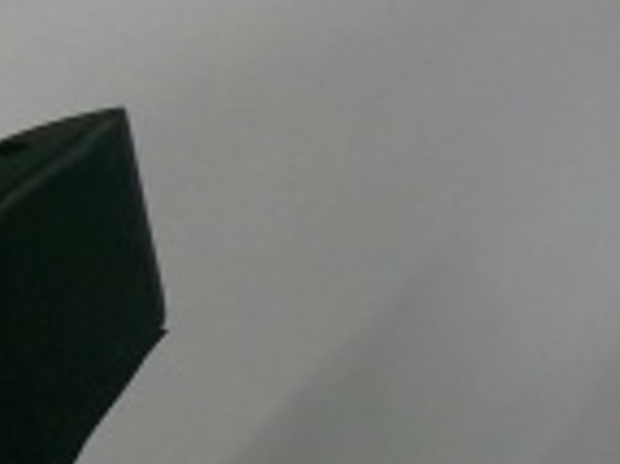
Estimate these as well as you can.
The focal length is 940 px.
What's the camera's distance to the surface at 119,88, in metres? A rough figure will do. ~0.16m
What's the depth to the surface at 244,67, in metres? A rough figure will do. ~0.16m
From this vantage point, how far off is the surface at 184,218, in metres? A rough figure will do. ~0.15m
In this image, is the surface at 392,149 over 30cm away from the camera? no
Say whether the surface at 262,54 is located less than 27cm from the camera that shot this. yes
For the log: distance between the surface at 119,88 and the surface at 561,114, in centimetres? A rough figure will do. ~7cm
